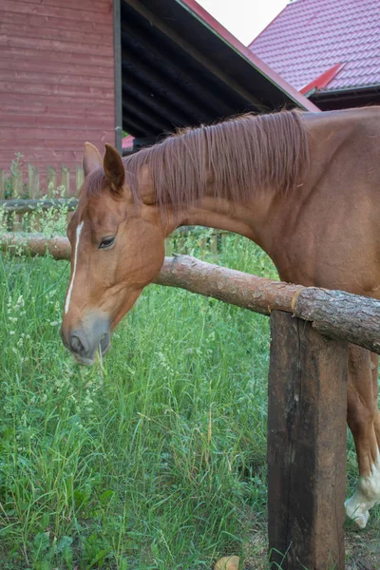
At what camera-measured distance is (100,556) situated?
86.7 inches

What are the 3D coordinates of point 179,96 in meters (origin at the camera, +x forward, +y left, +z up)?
(10.53, 0.21, 3.59)

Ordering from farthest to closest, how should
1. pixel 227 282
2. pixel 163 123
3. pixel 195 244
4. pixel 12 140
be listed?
pixel 163 123, pixel 12 140, pixel 195 244, pixel 227 282

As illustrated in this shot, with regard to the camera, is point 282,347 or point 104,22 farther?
point 104,22

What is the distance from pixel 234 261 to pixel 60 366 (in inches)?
119

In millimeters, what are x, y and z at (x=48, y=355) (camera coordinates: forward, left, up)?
(3152, 805, -404)

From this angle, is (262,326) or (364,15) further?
(364,15)

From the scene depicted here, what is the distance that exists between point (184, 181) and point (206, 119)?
888 cm

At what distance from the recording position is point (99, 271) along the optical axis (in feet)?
7.89

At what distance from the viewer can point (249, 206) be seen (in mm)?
2785

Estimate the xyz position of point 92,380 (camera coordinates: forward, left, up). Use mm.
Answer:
(2928, 516, -506)

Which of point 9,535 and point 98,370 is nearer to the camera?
point 9,535

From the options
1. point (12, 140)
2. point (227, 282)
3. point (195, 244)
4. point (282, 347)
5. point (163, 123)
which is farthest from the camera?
point (163, 123)

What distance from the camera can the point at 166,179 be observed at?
260 centimetres

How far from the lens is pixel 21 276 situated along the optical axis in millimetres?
4035

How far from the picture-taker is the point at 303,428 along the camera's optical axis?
2068 mm

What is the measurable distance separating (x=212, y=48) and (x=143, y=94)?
285 cm

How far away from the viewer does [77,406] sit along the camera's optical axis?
2.53m

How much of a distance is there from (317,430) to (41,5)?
802cm

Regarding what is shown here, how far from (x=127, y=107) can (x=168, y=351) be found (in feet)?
32.1

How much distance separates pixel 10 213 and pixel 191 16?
164 inches

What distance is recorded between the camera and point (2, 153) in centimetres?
805

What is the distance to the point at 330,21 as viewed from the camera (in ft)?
53.6
